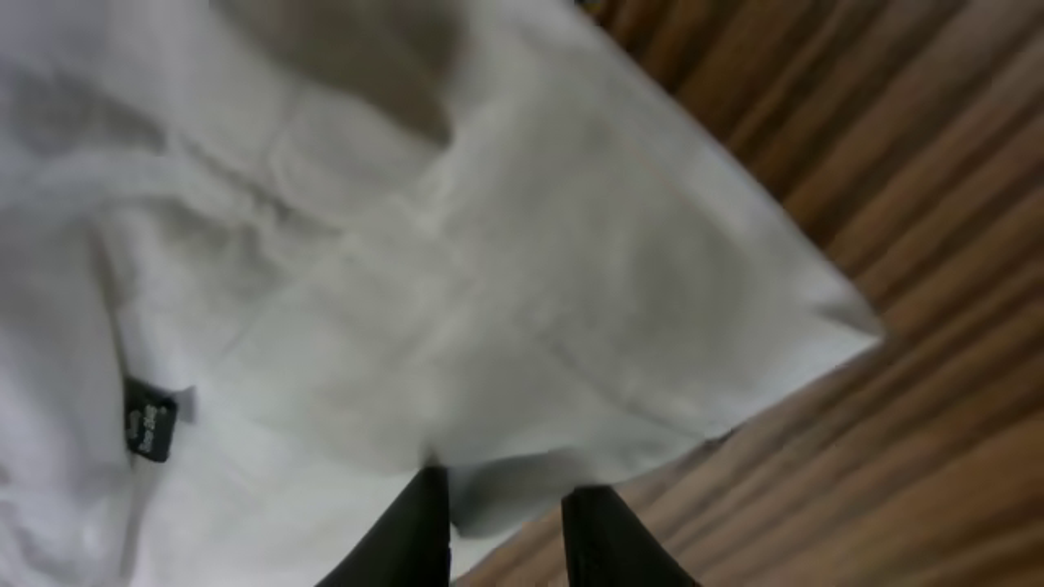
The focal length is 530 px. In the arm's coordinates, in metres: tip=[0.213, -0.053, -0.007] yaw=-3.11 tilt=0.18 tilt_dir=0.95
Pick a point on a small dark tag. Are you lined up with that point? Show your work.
Small dark tag: pixel (150, 419)
Spot straight below the gripper: (517, 476)
Gap right in the picture ≈ -0.071 m
Gap up in the picture ≈ 0.005 m
Picture right, in the arm's axes = (cos(yaw), sin(yaw)) = (cos(-3.11), sin(-3.11)) = (-1.000, -0.032)
Picture up, in the arm's axes = (-sin(yaw), cos(yaw)) = (0.032, -1.000)
Move = gap right · picture right + gap up · picture up = -0.071 · (-1.000, -0.032) + 0.005 · (0.032, -1.000) = (0.071, -0.003) m
Target = tip + move = (0.213, -0.053) + (0.071, -0.003) = (0.284, -0.056) m
Distance to move = √(0.071² + (-0.003)²) = 0.071 m
Lined up (within 0.02 m)? 0.071 ≥ 0.02, so no
